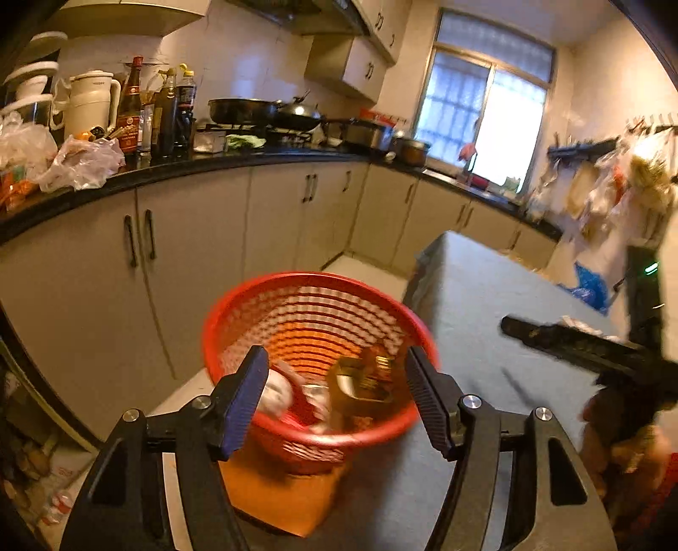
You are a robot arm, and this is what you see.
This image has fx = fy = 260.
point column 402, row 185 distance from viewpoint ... 162 cm
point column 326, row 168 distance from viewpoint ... 115 cm
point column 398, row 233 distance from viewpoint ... 177 cm
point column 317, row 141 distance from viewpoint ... 155 cm
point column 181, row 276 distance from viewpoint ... 64 cm
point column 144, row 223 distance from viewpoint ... 46 cm
